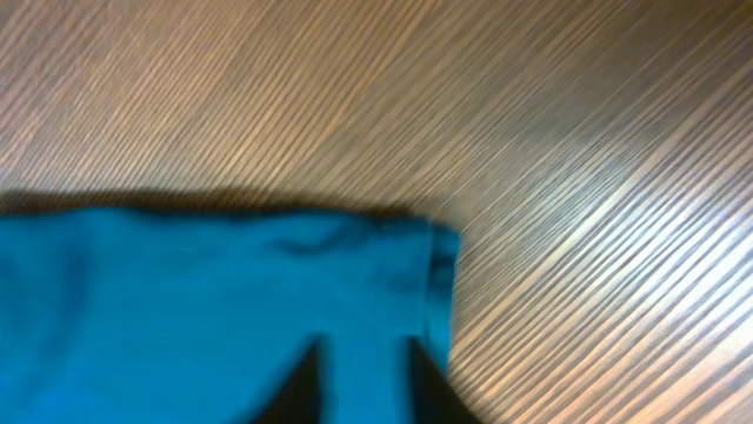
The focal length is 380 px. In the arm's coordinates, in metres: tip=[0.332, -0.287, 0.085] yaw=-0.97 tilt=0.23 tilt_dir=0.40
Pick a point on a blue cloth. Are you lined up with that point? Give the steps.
Blue cloth: at (166, 307)
Going straight down, the gripper lands at: (364, 242)
Error right in the image ≈ -0.101 m
Error up in the image ≈ -0.035 m
Image right, in the arm's axes = (cos(yaw), sin(yaw)) = (cos(-0.97), sin(-0.97)) = (0.565, -0.825)
Image up, in the arm's axes = (-sin(yaw), cos(yaw)) = (0.825, 0.565)
Move = error right × image right + error up × image up = -0.101 × (0.565, -0.825) + (-0.035) × (0.825, 0.565) = (-0.086, 0.064) m
Goal = tip + move = (0.332, -0.287) + (-0.086, 0.064) = (0.246, -0.223) m
Distance to move = √((-0.086)² + 0.064²) = 0.107 m
Lined up (within 0.02 m)? 0.107 ≥ 0.02, so no
